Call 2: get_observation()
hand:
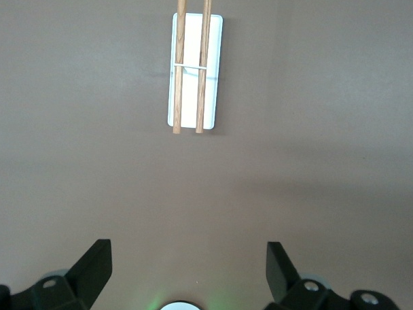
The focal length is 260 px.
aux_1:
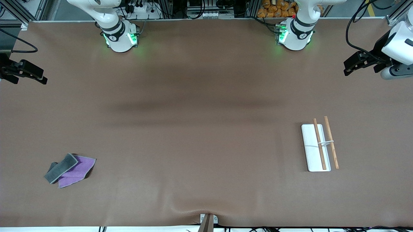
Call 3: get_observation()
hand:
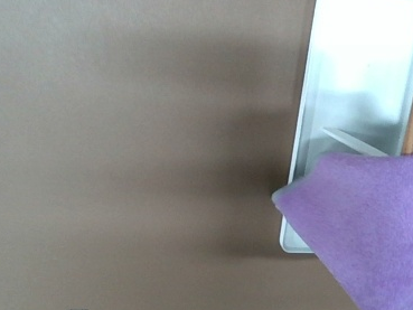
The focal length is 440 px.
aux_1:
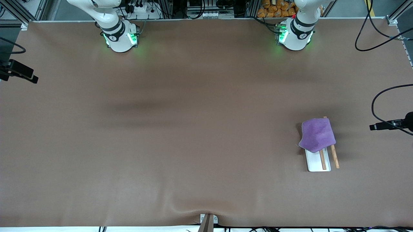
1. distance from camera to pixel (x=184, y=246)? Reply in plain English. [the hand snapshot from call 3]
Roughly 15.9 in.
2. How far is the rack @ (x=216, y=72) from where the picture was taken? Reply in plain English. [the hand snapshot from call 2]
22.6 in or so.
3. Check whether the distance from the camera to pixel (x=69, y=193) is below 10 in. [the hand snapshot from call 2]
no
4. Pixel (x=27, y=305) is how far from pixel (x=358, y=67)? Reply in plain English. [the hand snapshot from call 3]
Around 14.4 in.
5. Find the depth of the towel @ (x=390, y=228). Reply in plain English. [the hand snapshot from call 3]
Somewhere near 10.7 in.
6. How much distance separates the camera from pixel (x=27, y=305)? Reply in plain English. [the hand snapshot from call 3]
15.8 in, roughly.
